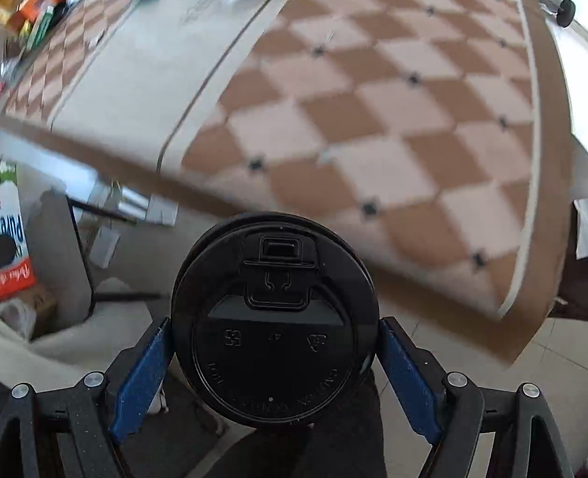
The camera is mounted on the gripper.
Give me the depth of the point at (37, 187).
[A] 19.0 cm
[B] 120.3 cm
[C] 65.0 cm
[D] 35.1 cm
[C] 65.0 cm
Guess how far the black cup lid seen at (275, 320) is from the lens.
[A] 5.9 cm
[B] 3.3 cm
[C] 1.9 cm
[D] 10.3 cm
[D] 10.3 cm
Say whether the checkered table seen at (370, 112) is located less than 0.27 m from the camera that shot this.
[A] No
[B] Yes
[B] Yes
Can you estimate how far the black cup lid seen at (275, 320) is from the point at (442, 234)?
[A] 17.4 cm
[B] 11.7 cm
[B] 11.7 cm
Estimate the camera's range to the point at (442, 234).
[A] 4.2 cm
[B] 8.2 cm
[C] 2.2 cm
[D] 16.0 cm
[D] 16.0 cm
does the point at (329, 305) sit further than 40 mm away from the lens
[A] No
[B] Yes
[B] Yes
